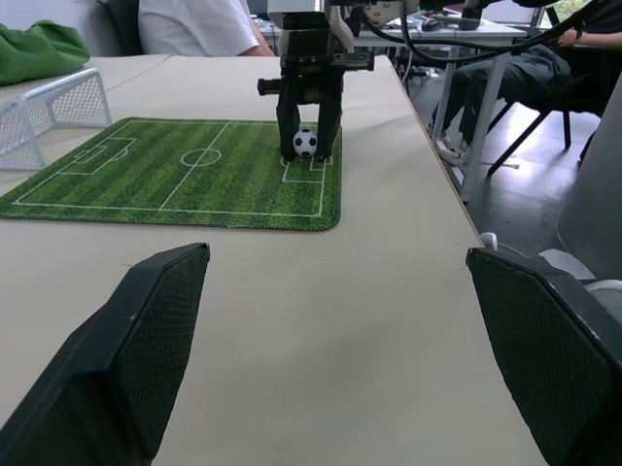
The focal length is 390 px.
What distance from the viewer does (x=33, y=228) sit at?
243 mm

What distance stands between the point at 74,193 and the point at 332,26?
0.231m

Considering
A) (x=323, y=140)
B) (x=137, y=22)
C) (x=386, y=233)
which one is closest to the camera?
(x=386, y=233)

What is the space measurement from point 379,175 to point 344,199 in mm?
49

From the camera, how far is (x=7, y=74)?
21.61 inches

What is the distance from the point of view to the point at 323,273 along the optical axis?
0.208 m

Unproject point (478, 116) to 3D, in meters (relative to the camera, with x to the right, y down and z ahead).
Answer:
(0.502, -0.353, 1.139)

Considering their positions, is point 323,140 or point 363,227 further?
point 323,140

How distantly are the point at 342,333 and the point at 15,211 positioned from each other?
0.241 metres

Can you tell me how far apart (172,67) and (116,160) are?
1.419ft

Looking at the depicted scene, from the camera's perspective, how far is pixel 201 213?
0.254 metres

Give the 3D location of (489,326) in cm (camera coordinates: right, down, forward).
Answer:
(4.3, 2.2, 9.1)

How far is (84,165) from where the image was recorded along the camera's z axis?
317 millimetres

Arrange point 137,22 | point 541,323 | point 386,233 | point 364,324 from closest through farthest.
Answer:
point 541,323
point 364,324
point 386,233
point 137,22

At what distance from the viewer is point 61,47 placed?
596mm

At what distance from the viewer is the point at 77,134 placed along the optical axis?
15.02 inches

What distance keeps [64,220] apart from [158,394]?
229mm

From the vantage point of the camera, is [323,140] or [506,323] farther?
[323,140]

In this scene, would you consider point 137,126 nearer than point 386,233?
No

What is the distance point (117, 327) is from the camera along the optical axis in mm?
61

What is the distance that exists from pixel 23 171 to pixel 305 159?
234mm

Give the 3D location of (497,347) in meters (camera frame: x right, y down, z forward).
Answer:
(0.042, 0.026, 0.086)

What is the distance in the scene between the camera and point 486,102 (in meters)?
1.102
